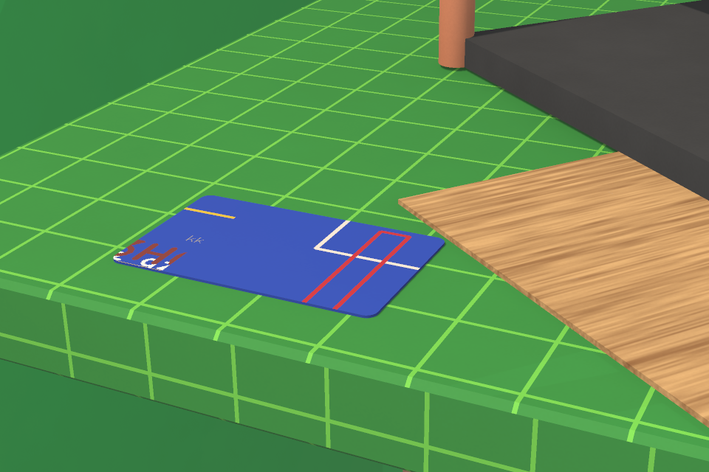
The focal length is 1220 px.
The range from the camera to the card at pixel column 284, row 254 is 363 mm.
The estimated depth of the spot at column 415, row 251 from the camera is 364 mm.
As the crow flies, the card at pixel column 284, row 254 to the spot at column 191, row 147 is 100 mm.
